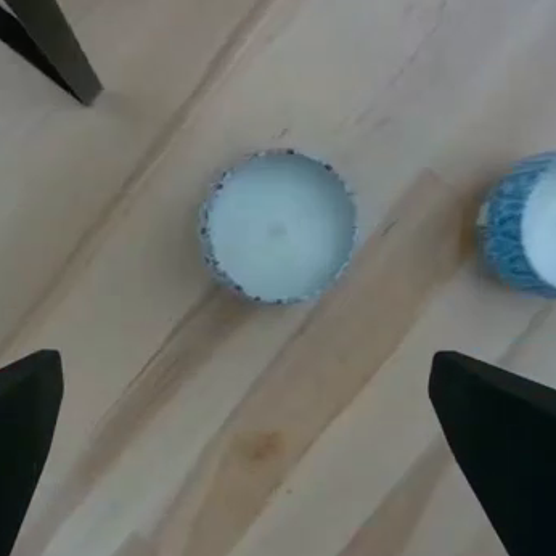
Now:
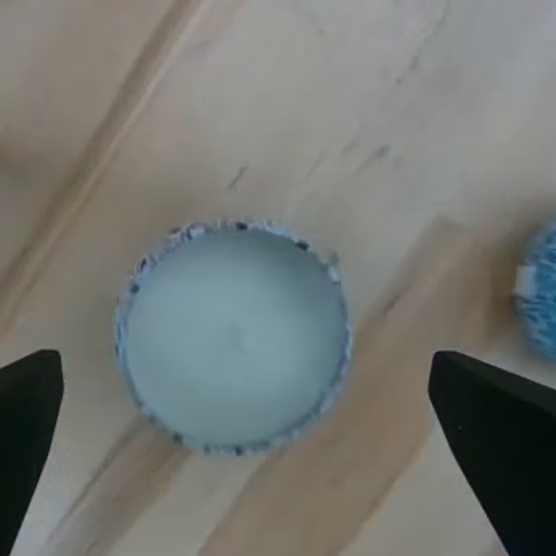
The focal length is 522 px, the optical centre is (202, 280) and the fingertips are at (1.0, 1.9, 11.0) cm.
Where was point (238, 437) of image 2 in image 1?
[278, 295]
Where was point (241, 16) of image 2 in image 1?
[297, 19]
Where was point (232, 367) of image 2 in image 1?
[277, 244]
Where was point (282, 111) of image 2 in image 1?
[319, 85]
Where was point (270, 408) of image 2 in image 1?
[301, 273]
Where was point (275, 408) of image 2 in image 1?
[304, 275]
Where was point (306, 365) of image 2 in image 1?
[326, 246]
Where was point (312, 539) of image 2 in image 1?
[320, 398]
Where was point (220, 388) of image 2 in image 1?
[269, 258]
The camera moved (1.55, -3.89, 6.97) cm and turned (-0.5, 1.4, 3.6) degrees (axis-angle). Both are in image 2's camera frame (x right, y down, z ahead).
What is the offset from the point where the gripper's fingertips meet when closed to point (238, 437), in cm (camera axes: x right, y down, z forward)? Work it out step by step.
In image 1: (278, 295)
Lens distortion: small
Corrected for the turn = (278, 295) rotated by (0.5, -1.4, -3.6) degrees = (266, 286)
Parallax in y = 286 - 437 = -151 px
Pixels from centre = 286 - 280 = 6 px
Depth = (focal length * move down - pixels from centre * move ahead) / parallax = (522 * (-3.89) - 6 * 6.97) / (-151) = (-2030.58 - 41.82) / (-151) = -2072.4 / (-151) = 13.7 cm
Right of the camera = (x - centre x) * depth / focal length = (238 - 202) * 13.7 / 522 = 0.9 cm
Down from the camera = (y - centre y) * depth / focal length = (437 - 280) * 13.7 / 522 = 4.1 cm
From the fingertips = (right, down, depth) - fingertips = (0.9, 4.1, 13.7) - (1.0, 1.9, 11.0) = (-0.1, 2.2, 2.7) cm
Between the fingers? no
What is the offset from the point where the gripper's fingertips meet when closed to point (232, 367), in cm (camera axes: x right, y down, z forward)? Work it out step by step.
In image 1: (277, 244)
Lens distortion: small
Corrected for the turn = (277, 244) rotated by (0.5, -1.4, -3.6) degrees = (262, 235)
Parallax in y = 235 - 367 = -132 px
Pixels from centre = 235 - 280 = -45 px
Depth = (focal length * move down - pixels from centre * move ahead) / parallax = (522 * (-3.89) - (-45) * 6.97) / (-132) = (-2030.58 - (-313.65)) / (-132) = -1716.93 / (-132) = 13.0 cm
Right of the camera = (x - centre x) * depth / focal length = (232 - 202) * 13.0 / 522 = 0.7 cm
Down from the camera = (y - centre y) * depth / focal length = (367 - 280) * 13.0 / 522 = 2.2 cm
From the fingertips = (right, down, depth) - fingertips = (0.7, 2.2, 13.0) - (1.0, 1.9, 11.0) = (-0.3, 0.3, 2.0) cm
Between the fingers? no
